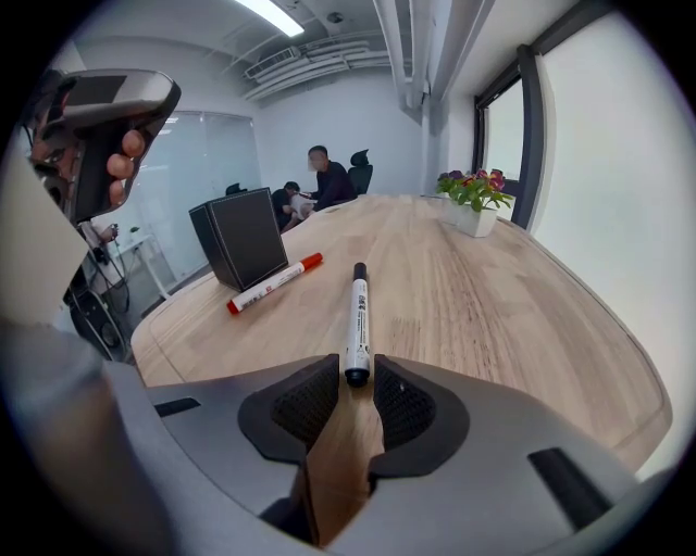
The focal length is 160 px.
Relative to the camera, point (445, 262) sits at a depth of 22.9 cm.
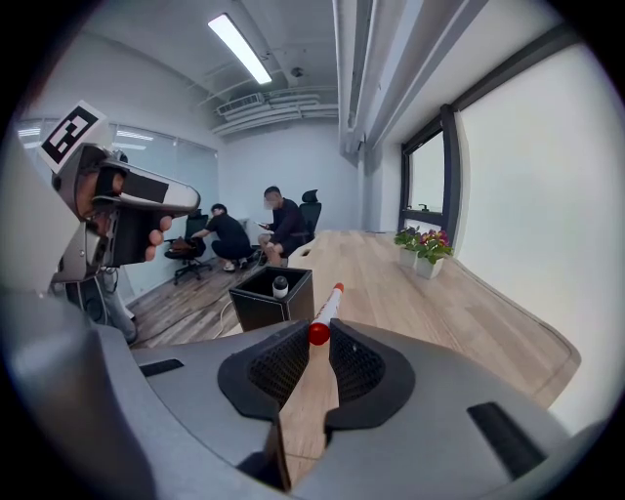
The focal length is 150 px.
Relative to the camera, point (367, 190) sits at a depth of 230.5 cm.
